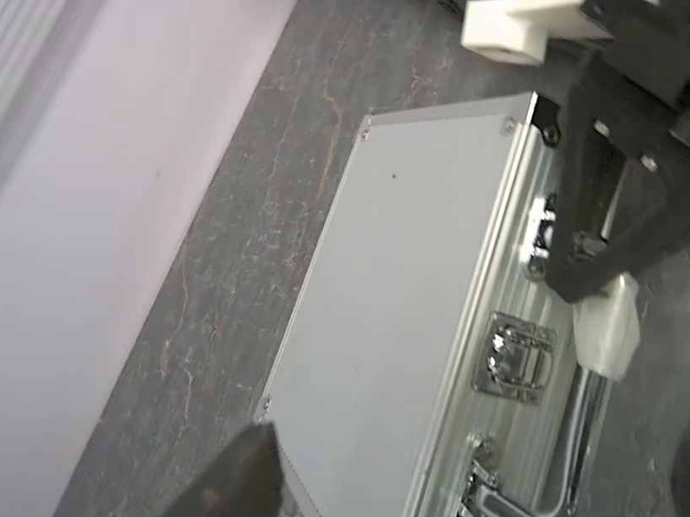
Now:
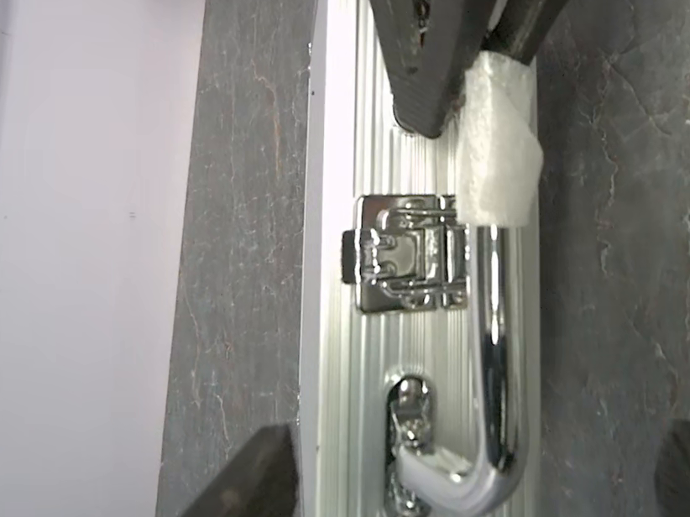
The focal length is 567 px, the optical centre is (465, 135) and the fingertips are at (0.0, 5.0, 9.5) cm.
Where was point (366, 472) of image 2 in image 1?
[448, 494]
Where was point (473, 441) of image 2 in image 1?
[528, 496]
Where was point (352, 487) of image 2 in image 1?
[437, 501]
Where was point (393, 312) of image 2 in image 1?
[490, 394]
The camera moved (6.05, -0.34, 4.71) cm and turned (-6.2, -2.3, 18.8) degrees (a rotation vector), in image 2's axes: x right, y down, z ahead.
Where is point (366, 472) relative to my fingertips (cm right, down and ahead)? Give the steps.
Match in image 1: (448, 494)
Lens distortion: small
With the camera's turn undone = (448, 494) rotated by (6.2, 2.3, -18.8) degrees = (571, 399)
Parallax in x = 571 - 366 = 205 px
Pixels from centre = 571 - 465 = 106 px
Depth = (focal length * move right - pixels from centre * move ahead) / parallax = (567 * 6.05 - 106 * 4.71) / 205 = (3430.35 - 499.26) / 205 = 2931.09 / 205 = 14.3 cm
Right of the camera ≈ -2.5 cm
Down from the camera ≈ 8.0 cm
From the fingertips = (right, down, depth) - fingertips = (-2.5, 8.0, 14.3) - (0.0, 5.0, 9.5) = (-2.5, 3.0, 4.8) cm
Between the fingers? no
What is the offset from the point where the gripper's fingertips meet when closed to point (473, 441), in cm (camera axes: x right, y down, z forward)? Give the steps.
Match in image 1: (528, 496)
Lens distortion: small
With the camera's turn undone = (528, 496) rotated by (6.2, 2.3, -18.8) degrees = (645, 378)
Parallax in x = 645 - 473 = 172 px
Pixels from centre = 645 - 465 = 180 px
Depth = (focal length * move right - pixels from centre * move ahead) / parallax = (567 * 6.05 - 180 * 4.71) / 172 = (3430.35 - 847.8) / 172 = 2582.55 / 172 = 15.0 cm
Right of the camera ≈ 0.2 cm
Down from the camera ≈ 7.6 cm
From the fingertips = (right, down, depth) - fingertips = (0.2, 7.6, 15.0) - (0.0, 5.0, 9.5) = (0.2, 2.6, 5.5) cm
Between the fingers? no
